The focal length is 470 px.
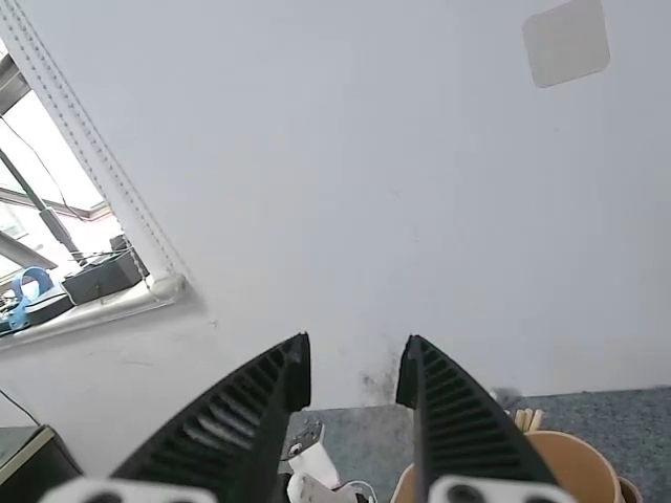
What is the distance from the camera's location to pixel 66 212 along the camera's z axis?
99.8 cm

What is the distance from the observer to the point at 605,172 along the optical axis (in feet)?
1.36

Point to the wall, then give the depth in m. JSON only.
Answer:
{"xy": [367, 157], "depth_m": 0.486}

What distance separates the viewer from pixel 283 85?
48.0 centimetres

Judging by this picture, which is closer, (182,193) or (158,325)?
(182,193)

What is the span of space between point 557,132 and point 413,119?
0.13 m

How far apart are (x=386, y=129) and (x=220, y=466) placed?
1.373 ft

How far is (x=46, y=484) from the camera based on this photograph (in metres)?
1.13

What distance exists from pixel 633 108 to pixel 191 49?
1.385 ft

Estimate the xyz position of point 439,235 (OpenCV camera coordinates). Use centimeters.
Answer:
(9.9, -1.8, 50.0)

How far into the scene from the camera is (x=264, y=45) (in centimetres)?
46.7

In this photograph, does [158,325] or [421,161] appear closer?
[421,161]

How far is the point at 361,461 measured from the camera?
1.954 ft

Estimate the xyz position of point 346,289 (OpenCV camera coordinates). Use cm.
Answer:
(0.0, 4.6, 58.1)

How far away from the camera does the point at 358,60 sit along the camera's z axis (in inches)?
17.41

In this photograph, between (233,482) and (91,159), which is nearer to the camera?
(233,482)

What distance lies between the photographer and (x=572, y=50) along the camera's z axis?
14.93 inches

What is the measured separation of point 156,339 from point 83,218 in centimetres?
40.9
